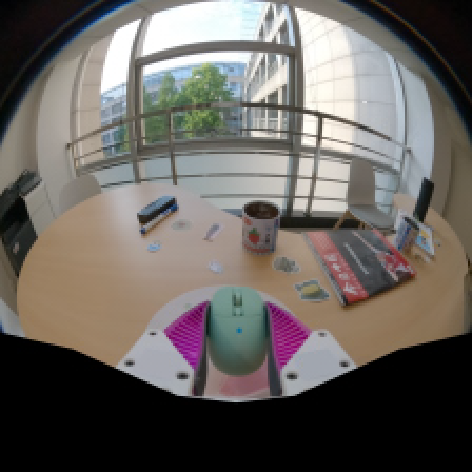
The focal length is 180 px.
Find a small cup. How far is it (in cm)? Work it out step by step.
Position in the image: (258, 237)
Edge pixels: (261, 201), (261, 253)
Size in pixels = 253 - 201 = 52 px
True size: about 10.6 cm
Distance from the camera = focal length * true size / size in pixels = 180 * 10.6 / 52 = 36.7 cm
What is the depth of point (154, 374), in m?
0.058
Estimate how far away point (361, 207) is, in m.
1.226
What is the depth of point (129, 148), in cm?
142.9
